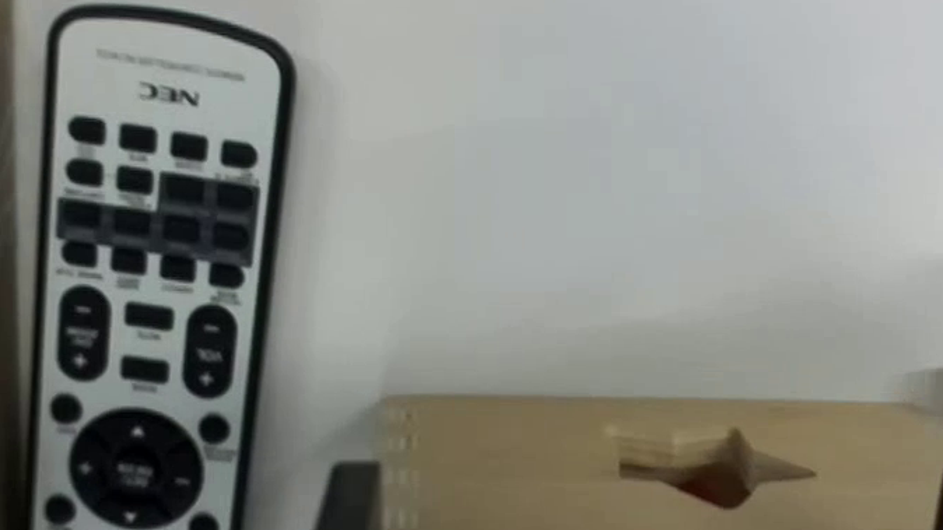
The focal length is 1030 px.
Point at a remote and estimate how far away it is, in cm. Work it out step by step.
Pixel: (162, 285)
Endpoints: (38, 313), (265, 324)
Apparent size = √((265 - 38)² + (324 - 313)²) = 227 px
Physical size ≈ 4.7 cm
Distance = focal length × physical size / apparent size = 1030 × 4.7 / 227 = 21.3 cm
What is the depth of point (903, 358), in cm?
25.7
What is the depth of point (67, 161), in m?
0.21
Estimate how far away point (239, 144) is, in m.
0.21
